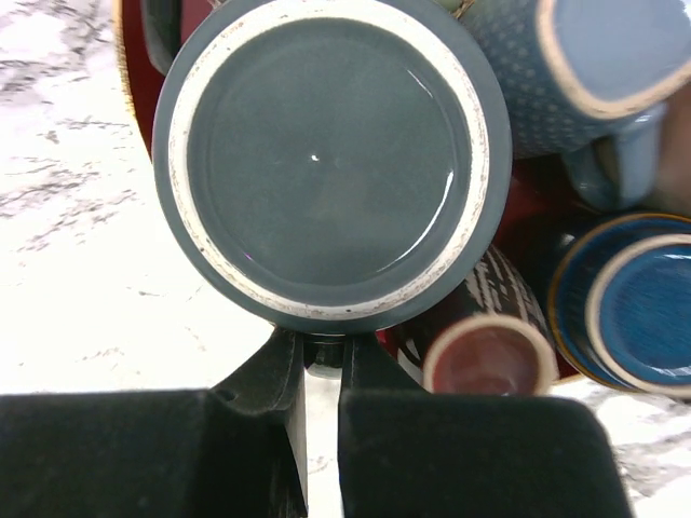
Which of these two is further from the camera: point (381, 121), point (567, 328)? point (567, 328)
Find the distance between point (368, 223) and the camera. Use meters. 0.103 meters
So how far away from us is point (646, 234) in this picture? Use meters. 0.130 meters
What depth would a depth sensor at the camera report for point (354, 329)? Use meters. 0.108 meters
How far does the camera sit from point (585, 194)? Use meters. 0.167 meters
